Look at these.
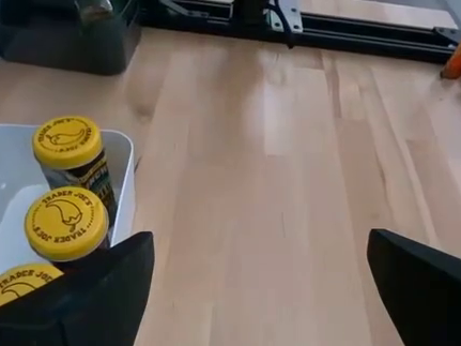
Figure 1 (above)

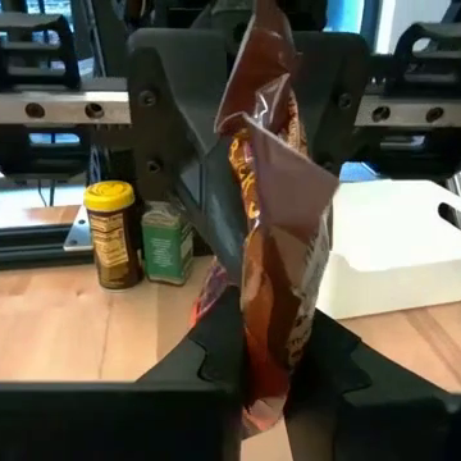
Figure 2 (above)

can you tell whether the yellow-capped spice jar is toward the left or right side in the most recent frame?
left
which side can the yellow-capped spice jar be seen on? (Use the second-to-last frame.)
left
